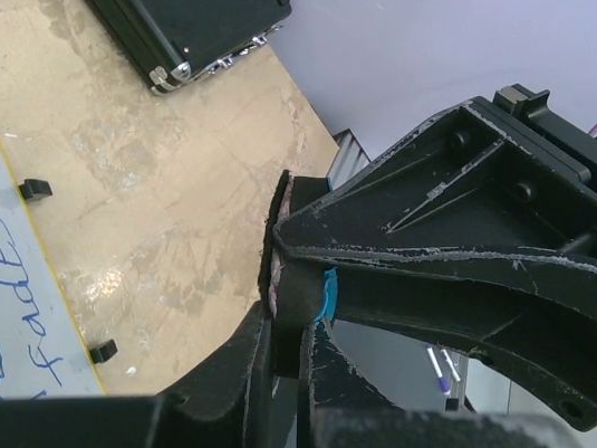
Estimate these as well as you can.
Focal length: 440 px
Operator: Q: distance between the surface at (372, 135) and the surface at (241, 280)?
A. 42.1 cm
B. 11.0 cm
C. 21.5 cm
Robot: A.
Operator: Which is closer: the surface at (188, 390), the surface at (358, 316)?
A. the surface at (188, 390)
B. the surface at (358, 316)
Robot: A.
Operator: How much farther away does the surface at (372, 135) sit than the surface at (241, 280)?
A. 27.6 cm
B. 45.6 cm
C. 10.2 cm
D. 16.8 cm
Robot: A.
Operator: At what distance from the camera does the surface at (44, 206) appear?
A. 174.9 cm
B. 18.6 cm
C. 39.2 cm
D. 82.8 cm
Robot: C.
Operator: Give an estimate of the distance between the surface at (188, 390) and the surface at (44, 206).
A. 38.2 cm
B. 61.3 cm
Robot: A.
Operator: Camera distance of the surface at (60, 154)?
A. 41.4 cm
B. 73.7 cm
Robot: A.
